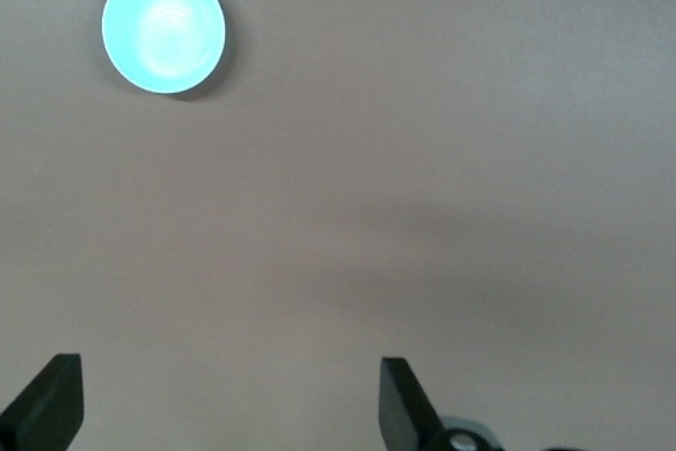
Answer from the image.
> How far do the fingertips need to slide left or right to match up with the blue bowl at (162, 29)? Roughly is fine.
Something like 0.10 m to the left.
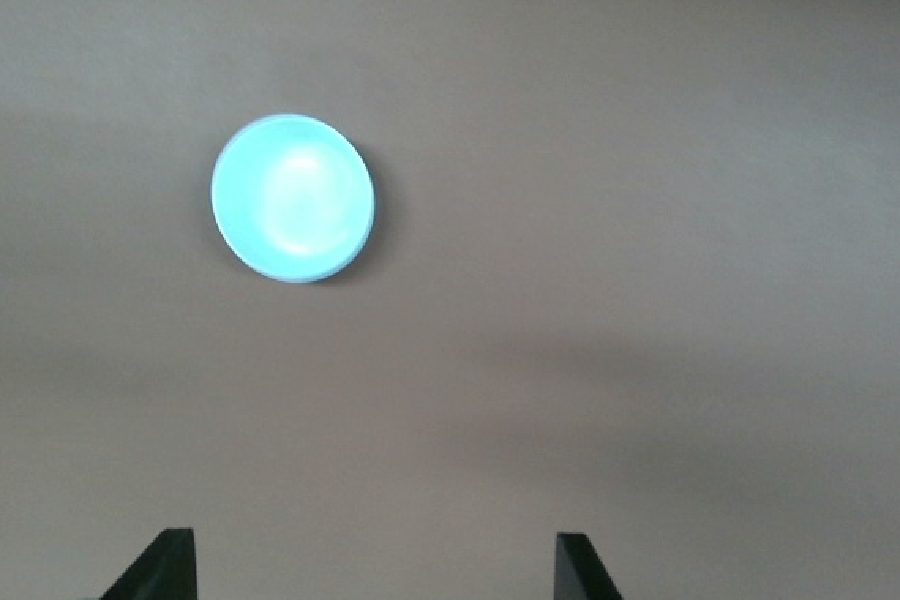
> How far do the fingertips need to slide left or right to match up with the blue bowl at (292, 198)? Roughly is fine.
Something like 0.09 m to the left.
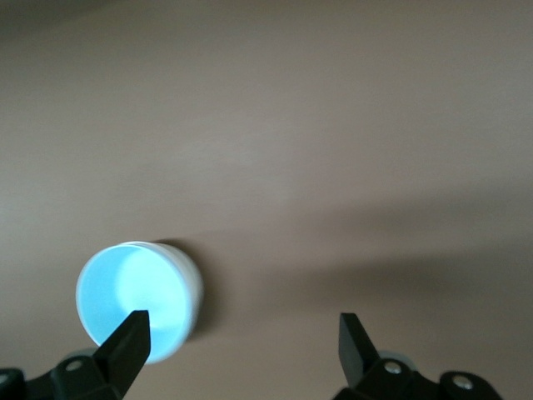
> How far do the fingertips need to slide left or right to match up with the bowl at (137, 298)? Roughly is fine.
Something like 0.13 m to the left.
